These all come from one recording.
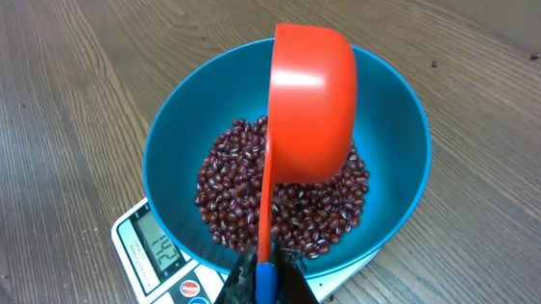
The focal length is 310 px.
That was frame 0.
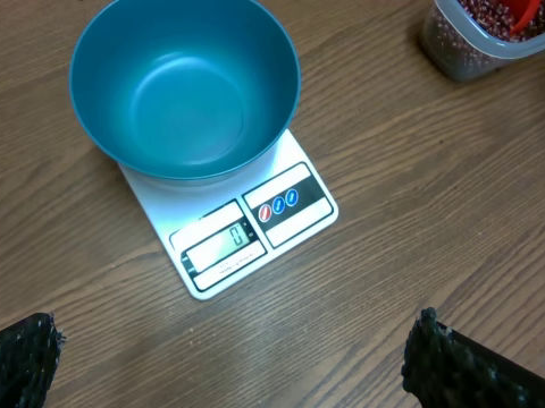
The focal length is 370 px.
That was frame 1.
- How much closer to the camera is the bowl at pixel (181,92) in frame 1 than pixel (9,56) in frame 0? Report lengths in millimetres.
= 124
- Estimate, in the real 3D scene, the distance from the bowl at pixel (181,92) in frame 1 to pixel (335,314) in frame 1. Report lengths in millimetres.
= 239
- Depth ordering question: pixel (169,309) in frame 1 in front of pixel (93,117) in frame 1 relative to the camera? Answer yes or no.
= no
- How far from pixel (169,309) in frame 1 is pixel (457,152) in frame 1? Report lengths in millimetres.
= 324
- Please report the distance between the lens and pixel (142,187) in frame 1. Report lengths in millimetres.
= 313
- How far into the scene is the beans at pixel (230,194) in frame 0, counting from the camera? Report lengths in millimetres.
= 214
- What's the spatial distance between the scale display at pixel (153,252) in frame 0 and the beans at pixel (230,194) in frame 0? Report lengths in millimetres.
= 90
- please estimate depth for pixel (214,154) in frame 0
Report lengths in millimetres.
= 241
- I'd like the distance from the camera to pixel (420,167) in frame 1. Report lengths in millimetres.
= 386
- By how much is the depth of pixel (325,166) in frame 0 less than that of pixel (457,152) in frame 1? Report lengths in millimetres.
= 275
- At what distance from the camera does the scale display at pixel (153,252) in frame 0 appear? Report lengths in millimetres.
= 248
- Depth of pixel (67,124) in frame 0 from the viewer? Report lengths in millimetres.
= 358
